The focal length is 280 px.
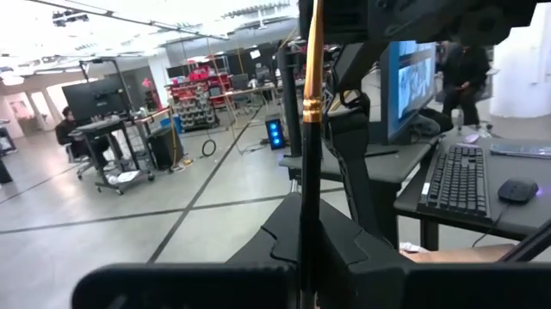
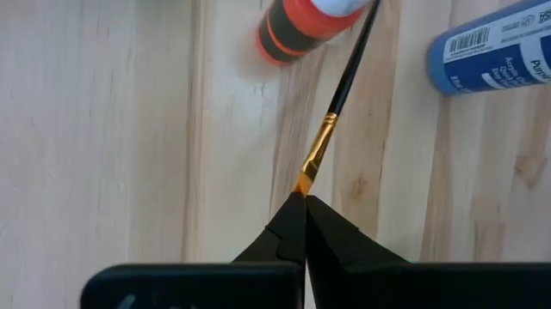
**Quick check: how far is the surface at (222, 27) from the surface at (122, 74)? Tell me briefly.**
0.06m or so.

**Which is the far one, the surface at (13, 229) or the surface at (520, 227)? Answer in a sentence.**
The surface at (520, 227) is the farther one.

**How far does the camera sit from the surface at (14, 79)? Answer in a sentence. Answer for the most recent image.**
I'd say 0.15m.

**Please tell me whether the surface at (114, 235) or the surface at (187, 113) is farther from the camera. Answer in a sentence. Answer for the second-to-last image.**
I'd go with the surface at (187, 113).

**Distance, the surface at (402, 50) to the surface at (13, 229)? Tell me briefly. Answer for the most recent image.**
Straight line: 0.27m.

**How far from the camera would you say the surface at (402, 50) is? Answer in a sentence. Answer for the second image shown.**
It's 0.21m away.

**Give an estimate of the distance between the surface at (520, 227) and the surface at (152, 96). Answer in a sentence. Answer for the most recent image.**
I'd say 0.33m.

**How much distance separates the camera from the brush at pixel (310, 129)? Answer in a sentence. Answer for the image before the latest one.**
The brush at pixel (310, 129) sits about 0.09m away.

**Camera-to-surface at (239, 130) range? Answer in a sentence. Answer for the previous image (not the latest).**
The surface at (239, 130) sits about 5.56m away.

